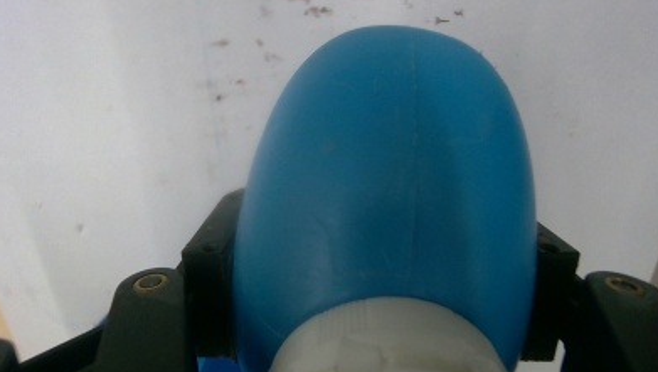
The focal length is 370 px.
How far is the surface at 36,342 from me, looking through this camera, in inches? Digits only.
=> 12.0
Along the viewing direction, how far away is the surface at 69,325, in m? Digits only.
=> 0.298
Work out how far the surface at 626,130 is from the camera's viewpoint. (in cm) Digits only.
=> 24.1
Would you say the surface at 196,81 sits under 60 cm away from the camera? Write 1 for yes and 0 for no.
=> 1
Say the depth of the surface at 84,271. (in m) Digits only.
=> 0.280
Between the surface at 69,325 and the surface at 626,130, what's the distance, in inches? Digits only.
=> 17.5
